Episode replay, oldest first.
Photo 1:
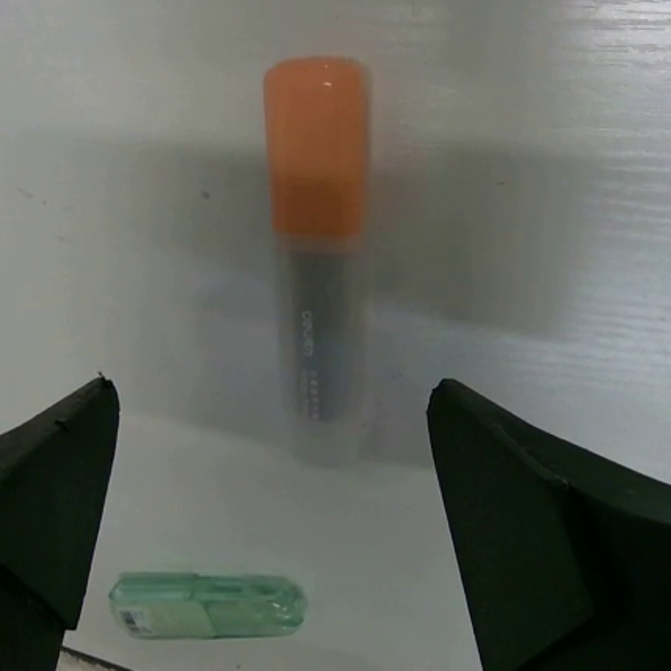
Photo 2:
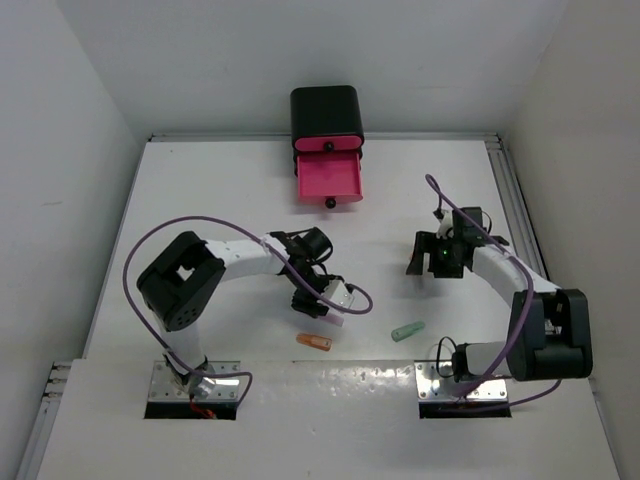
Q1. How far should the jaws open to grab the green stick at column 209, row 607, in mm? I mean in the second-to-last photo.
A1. 26 millimeters.

